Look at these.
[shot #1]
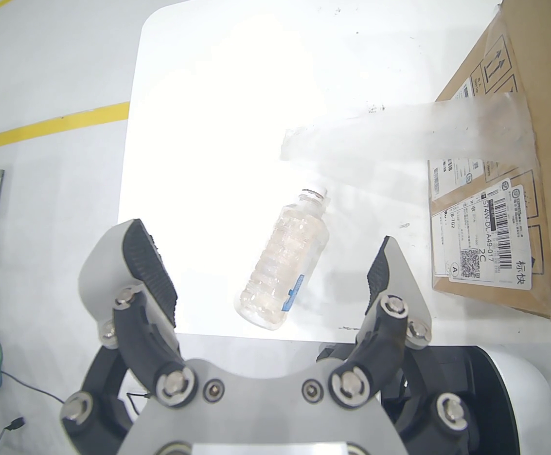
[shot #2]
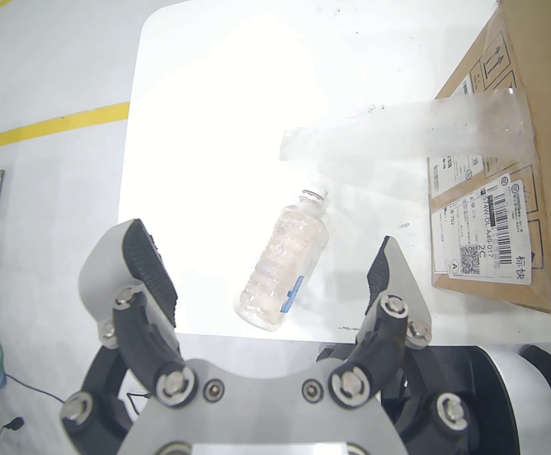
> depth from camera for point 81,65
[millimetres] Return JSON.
{"value_mm": 1210}
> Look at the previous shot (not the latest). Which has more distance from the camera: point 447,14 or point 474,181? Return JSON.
{"value": "point 447,14"}
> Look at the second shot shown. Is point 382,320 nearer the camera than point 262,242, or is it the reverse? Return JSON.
{"value": "point 382,320"}
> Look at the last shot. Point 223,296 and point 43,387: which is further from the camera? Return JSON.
{"value": "point 43,387"}
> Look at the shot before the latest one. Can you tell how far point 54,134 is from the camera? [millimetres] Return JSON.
{"value_mm": 1165}
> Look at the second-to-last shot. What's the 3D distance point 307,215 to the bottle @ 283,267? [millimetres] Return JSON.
{"value_mm": 65}
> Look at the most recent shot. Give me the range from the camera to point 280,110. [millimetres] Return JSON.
{"value_mm": 352}
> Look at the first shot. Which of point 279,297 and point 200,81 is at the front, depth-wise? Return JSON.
{"value": "point 279,297"}
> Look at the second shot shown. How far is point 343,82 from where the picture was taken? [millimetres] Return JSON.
{"value_mm": 344}
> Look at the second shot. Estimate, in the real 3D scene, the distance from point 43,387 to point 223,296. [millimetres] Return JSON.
{"value_mm": 1403}
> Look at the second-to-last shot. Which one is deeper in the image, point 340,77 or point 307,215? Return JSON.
{"value": "point 340,77"}
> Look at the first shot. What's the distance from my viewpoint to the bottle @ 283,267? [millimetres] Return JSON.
{"value_mm": 262}
